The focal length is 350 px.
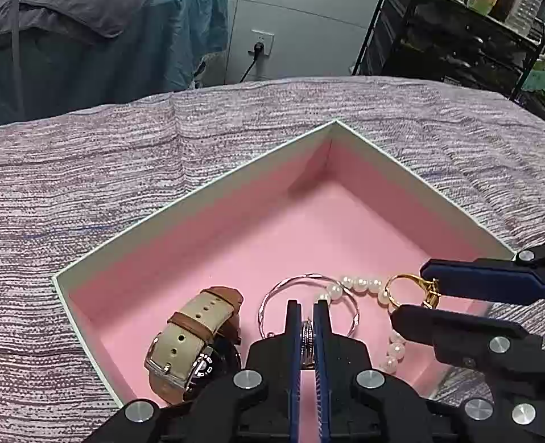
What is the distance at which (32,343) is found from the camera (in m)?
0.157

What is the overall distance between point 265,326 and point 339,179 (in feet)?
0.412

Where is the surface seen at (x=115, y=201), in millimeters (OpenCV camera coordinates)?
(-113, -14, 232)

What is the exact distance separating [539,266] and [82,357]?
0.226 m

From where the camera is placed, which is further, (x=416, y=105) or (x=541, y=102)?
(x=541, y=102)

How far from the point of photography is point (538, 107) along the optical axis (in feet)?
5.330

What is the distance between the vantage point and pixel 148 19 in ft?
1.956

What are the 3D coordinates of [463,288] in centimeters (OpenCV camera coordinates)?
(8.3, 3.0, 13.5)

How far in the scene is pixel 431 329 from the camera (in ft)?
0.391

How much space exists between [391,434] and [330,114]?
304 mm

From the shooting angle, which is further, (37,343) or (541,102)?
(541,102)

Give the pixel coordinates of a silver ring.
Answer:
[305, 342]

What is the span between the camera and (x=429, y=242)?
0.217 m

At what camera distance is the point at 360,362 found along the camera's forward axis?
91mm

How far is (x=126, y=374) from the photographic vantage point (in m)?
0.159

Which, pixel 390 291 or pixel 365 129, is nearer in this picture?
pixel 390 291

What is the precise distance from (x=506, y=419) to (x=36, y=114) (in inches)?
33.49

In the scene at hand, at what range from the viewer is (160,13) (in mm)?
607
